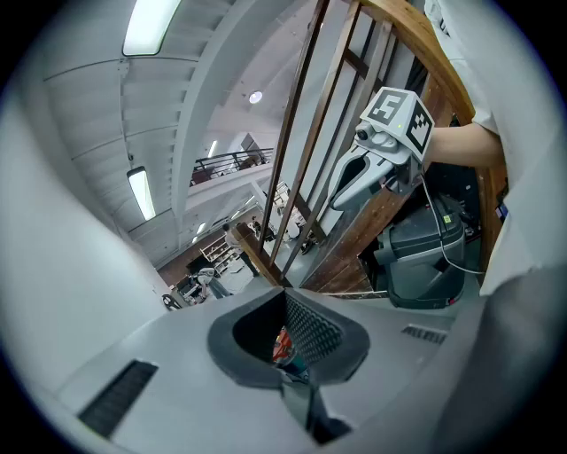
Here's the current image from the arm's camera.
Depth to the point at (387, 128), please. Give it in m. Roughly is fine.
Approximately 0.12 metres.
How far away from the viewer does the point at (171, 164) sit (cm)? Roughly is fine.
Approximately 147 centimetres.
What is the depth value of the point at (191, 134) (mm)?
Approximately 1102 millimetres.
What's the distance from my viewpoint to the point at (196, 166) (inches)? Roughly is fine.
Approximately 130 inches.
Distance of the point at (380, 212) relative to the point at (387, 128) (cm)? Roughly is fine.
Approximately 76 centimetres.
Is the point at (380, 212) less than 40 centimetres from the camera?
No.
